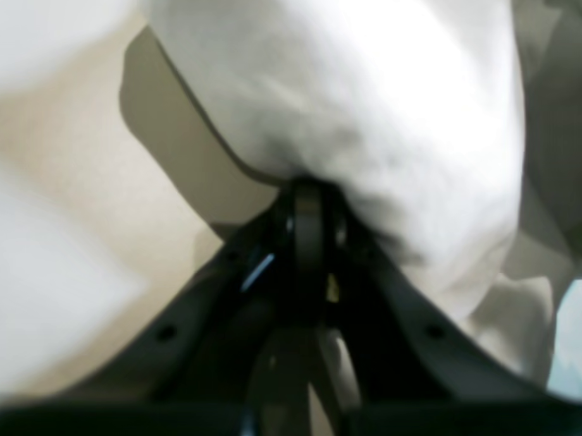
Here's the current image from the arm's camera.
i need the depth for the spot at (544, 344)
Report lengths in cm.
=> The estimated depth of the spot at (544, 344) from the camera is 18.5 cm.
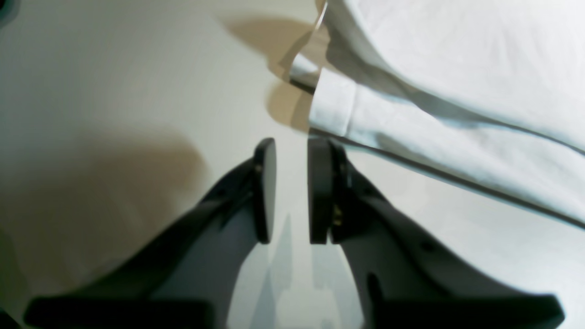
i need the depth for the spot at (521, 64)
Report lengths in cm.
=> The estimated depth of the spot at (521, 64) from the camera is 20.1 cm.
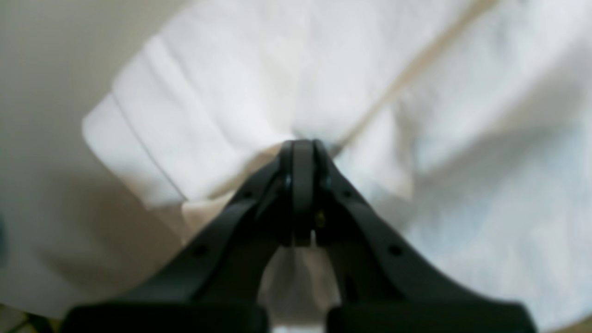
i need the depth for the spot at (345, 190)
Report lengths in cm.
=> The estimated depth of the spot at (345, 190) from the camera is 9.3 cm.
